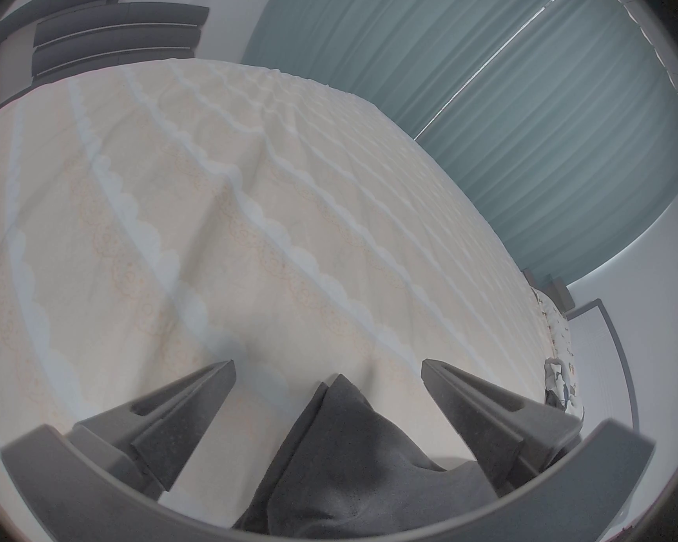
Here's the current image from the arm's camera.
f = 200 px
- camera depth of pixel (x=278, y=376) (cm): 9.8
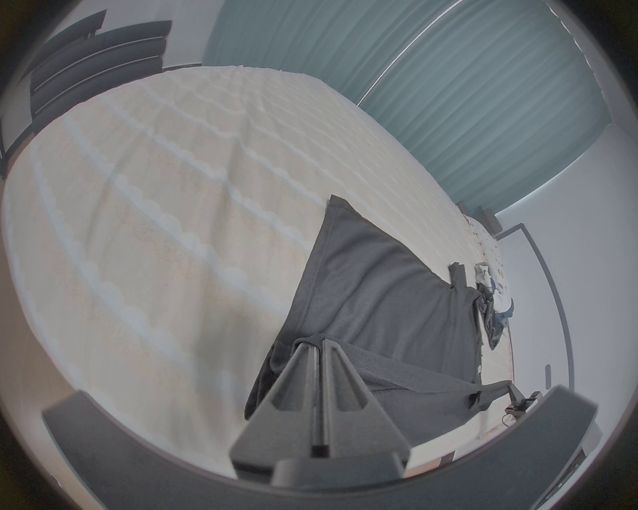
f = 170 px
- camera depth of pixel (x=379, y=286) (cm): 21.6
